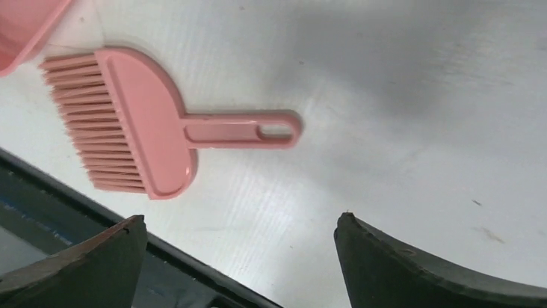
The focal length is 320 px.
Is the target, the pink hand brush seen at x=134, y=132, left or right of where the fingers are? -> left
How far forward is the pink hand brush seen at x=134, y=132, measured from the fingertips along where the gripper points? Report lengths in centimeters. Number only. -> 10.7
